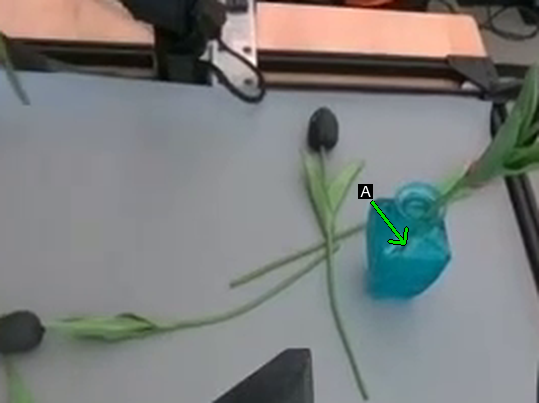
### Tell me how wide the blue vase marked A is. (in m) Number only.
0.070

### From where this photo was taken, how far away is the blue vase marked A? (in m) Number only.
0.563

